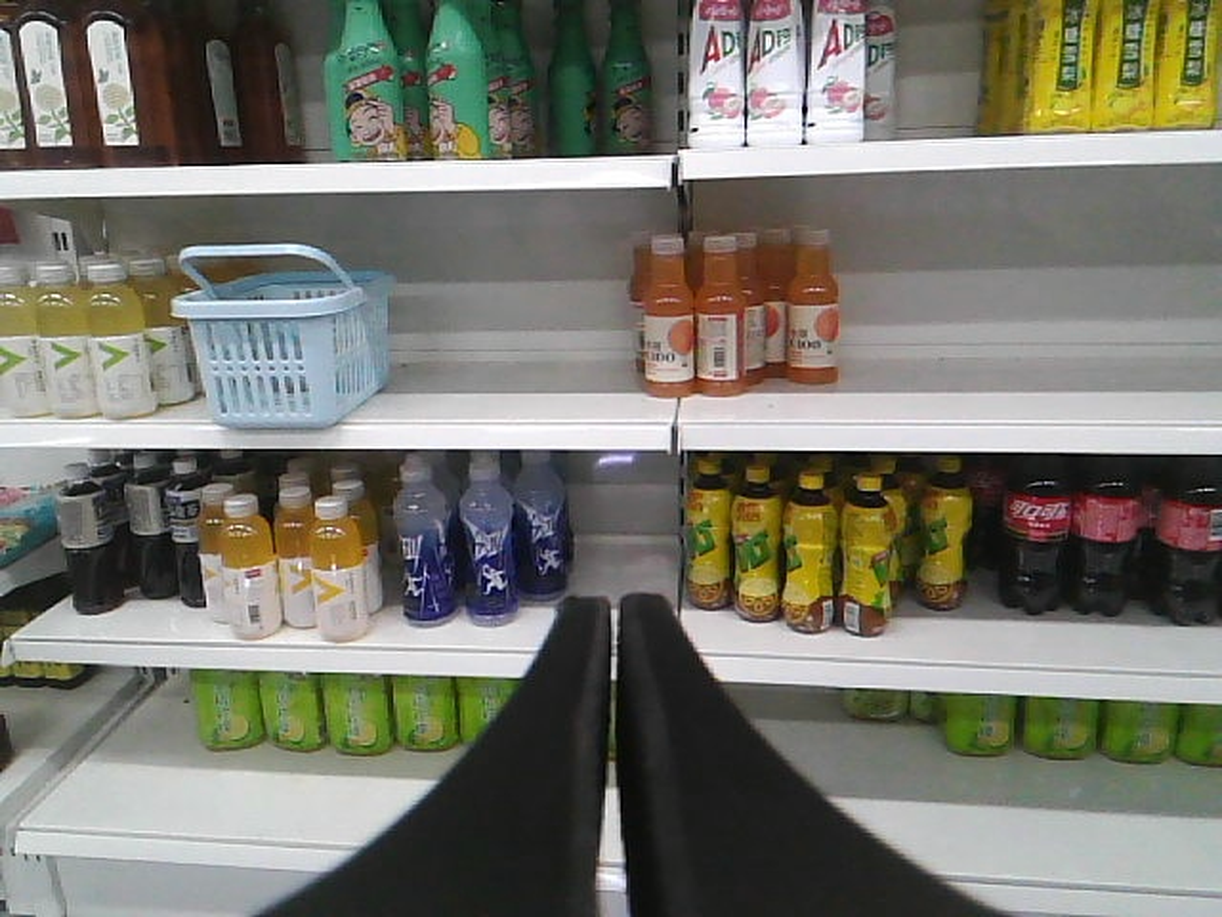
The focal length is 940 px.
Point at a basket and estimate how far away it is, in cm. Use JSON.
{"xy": [287, 335], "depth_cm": 105.3}
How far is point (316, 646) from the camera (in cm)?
120.6
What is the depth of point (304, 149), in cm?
136.3
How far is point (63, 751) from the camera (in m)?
1.435
